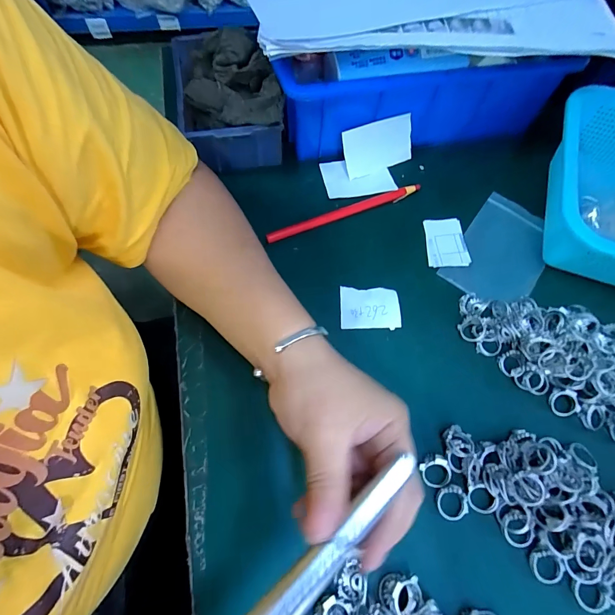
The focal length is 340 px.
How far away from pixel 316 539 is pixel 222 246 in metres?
0.185

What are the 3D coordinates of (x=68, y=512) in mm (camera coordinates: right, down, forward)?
(-125, 107, 181)

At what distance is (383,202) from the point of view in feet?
1.159

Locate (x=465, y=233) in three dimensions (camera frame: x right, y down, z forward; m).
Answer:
(0.155, -0.073, 0.340)

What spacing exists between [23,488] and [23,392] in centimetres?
5.1

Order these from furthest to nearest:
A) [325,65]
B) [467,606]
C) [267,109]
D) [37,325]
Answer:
[325,65] > [267,109] > [467,606] > [37,325]

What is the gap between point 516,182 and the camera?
0.394 metres

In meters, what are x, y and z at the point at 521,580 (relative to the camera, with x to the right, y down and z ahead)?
(0.147, 0.187, 0.236)

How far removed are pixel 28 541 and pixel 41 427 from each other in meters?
0.053

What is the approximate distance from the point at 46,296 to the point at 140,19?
2.295m

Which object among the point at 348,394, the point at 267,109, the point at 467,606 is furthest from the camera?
the point at 267,109

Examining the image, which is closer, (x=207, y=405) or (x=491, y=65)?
(x=207, y=405)

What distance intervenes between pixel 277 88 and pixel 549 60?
0.242m

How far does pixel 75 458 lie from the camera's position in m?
0.181

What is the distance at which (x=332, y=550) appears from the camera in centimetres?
16.5

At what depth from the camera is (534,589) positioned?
234 mm

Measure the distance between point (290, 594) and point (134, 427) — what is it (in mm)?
130

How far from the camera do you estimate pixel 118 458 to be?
0.671 feet

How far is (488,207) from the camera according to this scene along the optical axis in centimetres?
35.1

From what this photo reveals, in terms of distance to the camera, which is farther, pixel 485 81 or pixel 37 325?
pixel 485 81

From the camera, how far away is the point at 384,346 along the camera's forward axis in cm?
29.7

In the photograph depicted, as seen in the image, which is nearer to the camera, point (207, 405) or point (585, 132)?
point (207, 405)

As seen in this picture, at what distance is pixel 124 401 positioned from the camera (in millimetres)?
205
